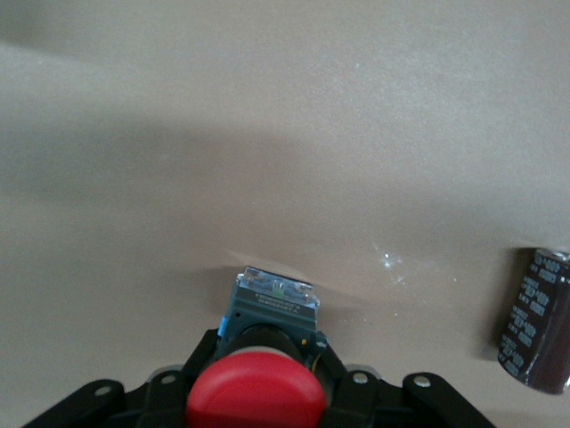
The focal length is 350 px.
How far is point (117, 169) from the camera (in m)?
0.144
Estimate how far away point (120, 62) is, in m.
0.134
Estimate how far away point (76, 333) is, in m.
0.162
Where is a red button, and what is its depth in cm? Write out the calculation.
Position in the image: (255, 391)
Opposite edges: (191, 388), (321, 388)
Span in the image = 321 - 191 = 130 px
True span ~ 3.5 cm
Distance from the camera = focal length * true span / span in the image = 350 * 3.5 / 130 = 9.4 cm
